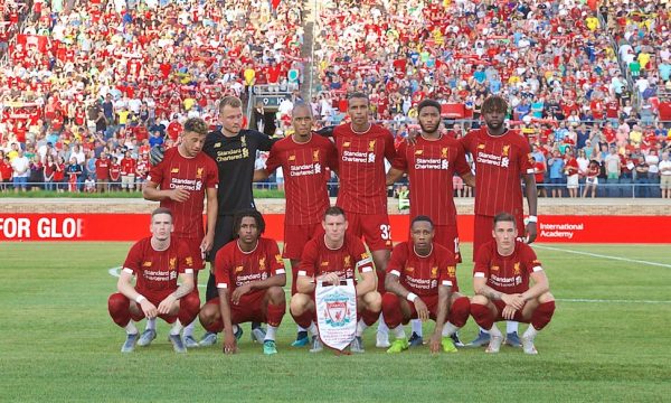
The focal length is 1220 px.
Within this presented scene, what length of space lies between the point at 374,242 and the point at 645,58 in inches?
1060

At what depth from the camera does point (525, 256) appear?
10.7m

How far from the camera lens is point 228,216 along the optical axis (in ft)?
38.2

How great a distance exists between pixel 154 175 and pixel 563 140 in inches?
900

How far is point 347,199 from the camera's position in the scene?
1159 centimetres

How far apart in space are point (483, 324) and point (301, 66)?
28.3 meters

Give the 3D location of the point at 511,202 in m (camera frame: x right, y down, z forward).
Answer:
(1.66, 0.01, 11.55)

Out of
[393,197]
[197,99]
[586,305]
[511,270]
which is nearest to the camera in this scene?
[511,270]

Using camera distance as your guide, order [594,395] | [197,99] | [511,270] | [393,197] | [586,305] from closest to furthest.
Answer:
[594,395]
[511,270]
[586,305]
[393,197]
[197,99]

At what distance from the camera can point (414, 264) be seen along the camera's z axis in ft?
35.7

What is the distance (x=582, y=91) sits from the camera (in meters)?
35.6

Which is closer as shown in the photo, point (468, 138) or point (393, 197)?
point (468, 138)

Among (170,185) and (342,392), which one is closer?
(342,392)

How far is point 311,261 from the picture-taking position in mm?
10727

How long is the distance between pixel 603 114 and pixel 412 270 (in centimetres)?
2476

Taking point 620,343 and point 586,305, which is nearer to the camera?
point 620,343

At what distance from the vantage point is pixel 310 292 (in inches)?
422

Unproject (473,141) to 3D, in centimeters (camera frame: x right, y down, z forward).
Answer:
(131, -57, 1162)

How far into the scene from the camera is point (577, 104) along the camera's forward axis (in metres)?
34.6

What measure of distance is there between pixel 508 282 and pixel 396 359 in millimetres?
1418

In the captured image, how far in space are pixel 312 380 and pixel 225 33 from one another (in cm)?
3211

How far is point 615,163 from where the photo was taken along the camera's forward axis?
31.8 m

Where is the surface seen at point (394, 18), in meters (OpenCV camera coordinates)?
(1.93, -6.00, 40.09)
